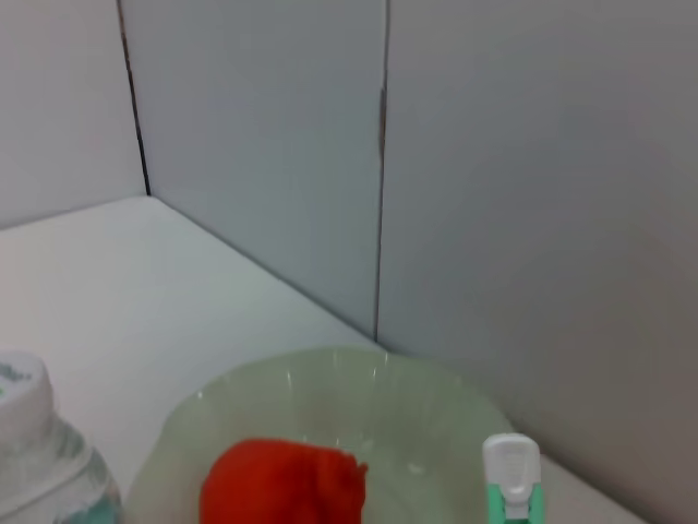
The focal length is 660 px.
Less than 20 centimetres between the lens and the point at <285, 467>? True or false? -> False
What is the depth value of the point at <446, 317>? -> 48 centimetres or so.
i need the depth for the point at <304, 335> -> Depth: 57 centimetres.
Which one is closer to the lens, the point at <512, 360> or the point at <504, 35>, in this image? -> The point at <504, 35> is in front.
